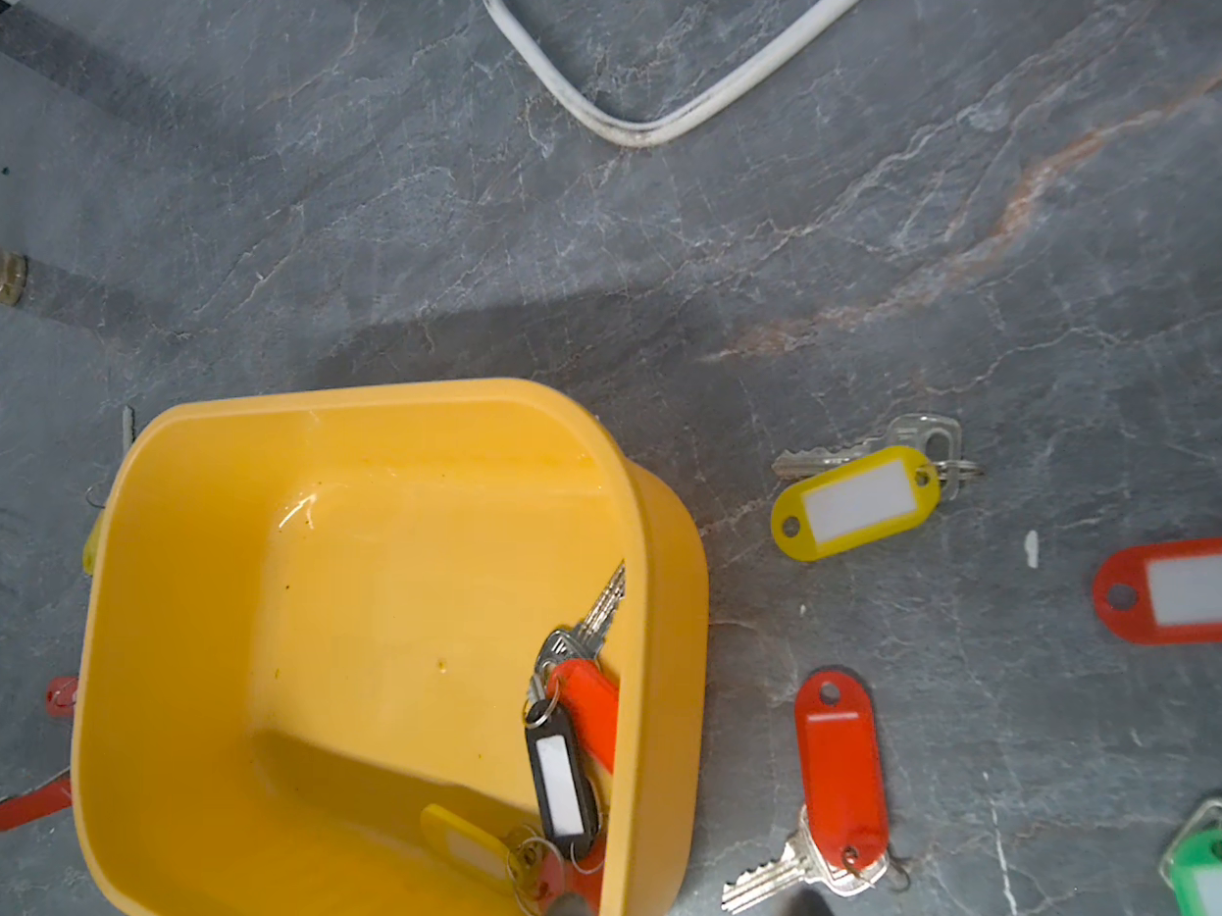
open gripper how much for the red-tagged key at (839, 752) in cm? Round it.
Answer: 2cm.
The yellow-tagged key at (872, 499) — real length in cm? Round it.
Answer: 5cm.
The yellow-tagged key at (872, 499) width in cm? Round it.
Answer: 2cm.
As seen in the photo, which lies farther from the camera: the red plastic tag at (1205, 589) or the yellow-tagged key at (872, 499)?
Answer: The yellow-tagged key.
